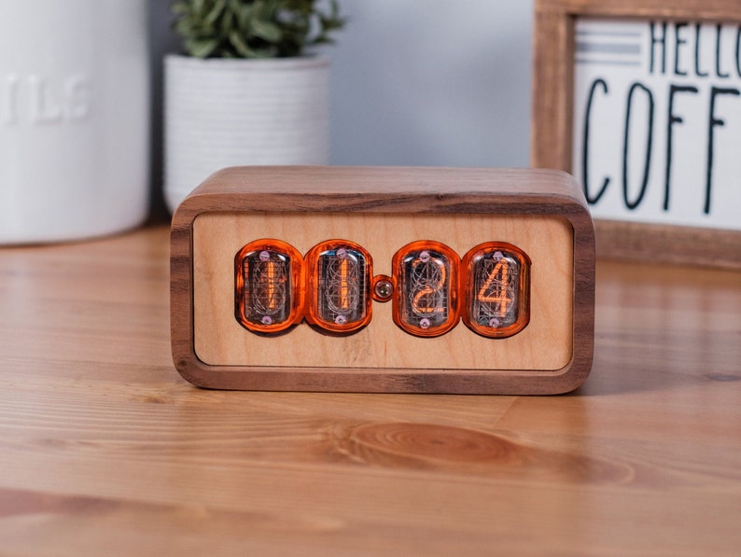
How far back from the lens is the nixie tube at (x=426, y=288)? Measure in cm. 64.3 centimeters
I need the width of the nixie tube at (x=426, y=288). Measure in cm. 2.4 centimeters
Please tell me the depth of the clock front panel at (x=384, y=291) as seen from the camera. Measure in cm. 64.4 centimeters
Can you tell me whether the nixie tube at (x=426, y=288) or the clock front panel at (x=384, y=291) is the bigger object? the clock front panel
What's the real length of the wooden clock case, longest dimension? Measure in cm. 16.3 centimeters
